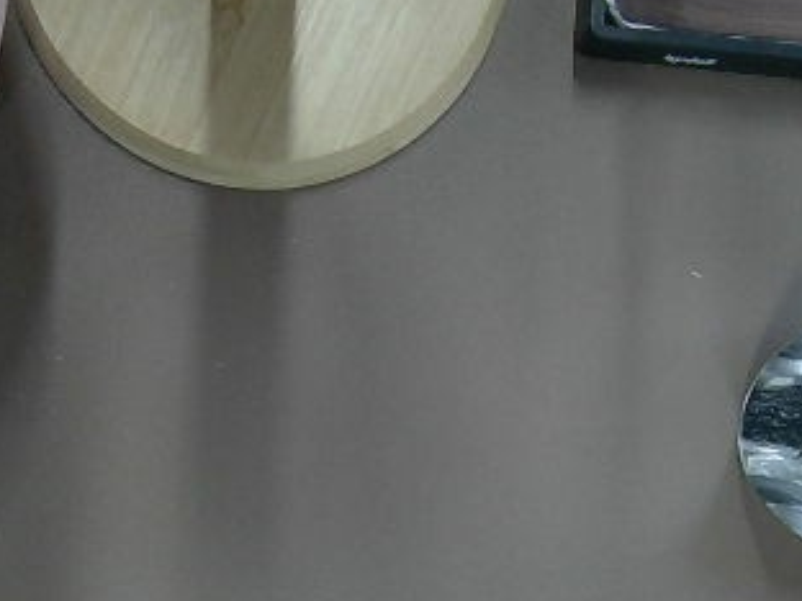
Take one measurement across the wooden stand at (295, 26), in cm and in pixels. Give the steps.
Real size ≈ 13.7 cm
Edges: (26, 26), (492, 26)
Apparent size = 492 - 26 = 466 px
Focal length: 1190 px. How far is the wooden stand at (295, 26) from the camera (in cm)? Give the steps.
Distance = focal length × real size / apparent size = 1190 × 13.7 / 466 = 35.0 cm
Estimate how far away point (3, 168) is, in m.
0.36
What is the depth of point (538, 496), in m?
0.37
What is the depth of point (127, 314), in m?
0.36
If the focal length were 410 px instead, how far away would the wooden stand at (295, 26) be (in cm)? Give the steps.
Distance = focal length × real size / apparent size = 410 × 13.7 / 466 = 12.1 cm
